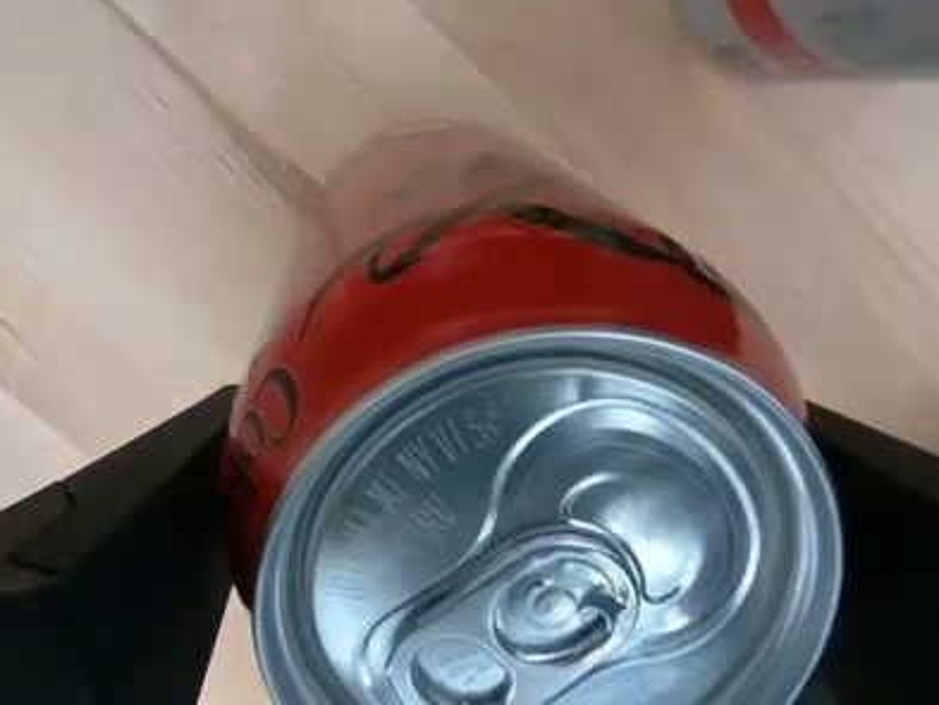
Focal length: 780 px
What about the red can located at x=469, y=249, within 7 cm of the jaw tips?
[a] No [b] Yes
[b] Yes
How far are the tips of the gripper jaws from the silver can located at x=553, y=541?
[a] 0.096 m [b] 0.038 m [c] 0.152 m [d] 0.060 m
[b] 0.038 m
